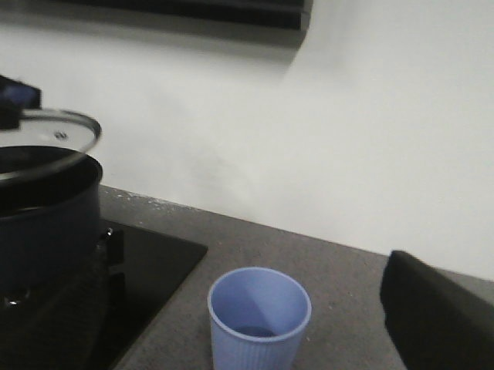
Tell me how the hand must move, in its own frame, to be at the cup @ [259, 307]. Tell me briefly.
Answer:
About 0.01 m right, 0.17 m down and 0.19 m forward.
